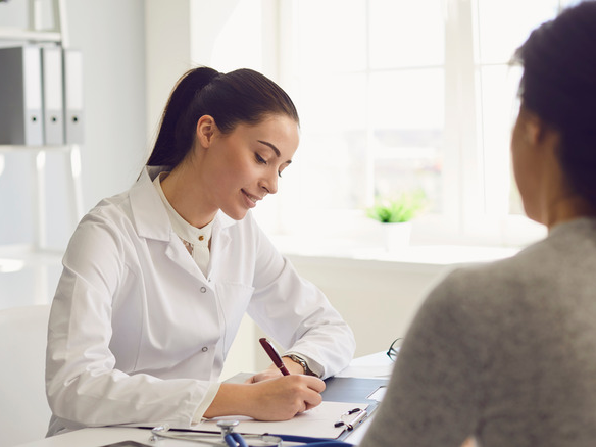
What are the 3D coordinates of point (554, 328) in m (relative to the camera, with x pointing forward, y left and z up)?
(0.61, -0.20, -0.08)

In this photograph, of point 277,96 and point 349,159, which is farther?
point 349,159

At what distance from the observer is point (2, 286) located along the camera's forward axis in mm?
2818

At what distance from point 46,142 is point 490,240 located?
1.58 m

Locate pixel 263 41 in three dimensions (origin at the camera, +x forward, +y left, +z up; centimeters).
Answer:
(327, 14, 75)

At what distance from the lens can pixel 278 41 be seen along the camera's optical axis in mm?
3327

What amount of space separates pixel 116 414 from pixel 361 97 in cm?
210

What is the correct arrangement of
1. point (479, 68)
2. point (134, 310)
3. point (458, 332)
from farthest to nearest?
point (479, 68)
point (134, 310)
point (458, 332)

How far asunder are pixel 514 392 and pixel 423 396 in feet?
0.24

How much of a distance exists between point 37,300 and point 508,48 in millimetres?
1855

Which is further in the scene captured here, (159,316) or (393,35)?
(393,35)

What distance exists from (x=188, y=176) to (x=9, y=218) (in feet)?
4.43

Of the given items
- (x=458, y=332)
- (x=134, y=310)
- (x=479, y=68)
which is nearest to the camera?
(x=458, y=332)

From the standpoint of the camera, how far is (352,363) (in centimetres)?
176

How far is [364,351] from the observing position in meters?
2.83

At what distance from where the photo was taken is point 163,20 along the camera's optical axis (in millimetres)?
3140

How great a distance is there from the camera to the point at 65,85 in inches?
100

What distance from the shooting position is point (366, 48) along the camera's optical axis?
314 cm

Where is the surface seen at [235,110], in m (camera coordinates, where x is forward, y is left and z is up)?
(1.65, 0.13, 0.23)

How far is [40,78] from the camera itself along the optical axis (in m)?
2.48

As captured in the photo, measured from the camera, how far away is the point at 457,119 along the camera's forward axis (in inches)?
115

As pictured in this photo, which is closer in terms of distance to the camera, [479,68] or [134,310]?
[134,310]

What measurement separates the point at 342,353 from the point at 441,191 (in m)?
1.46
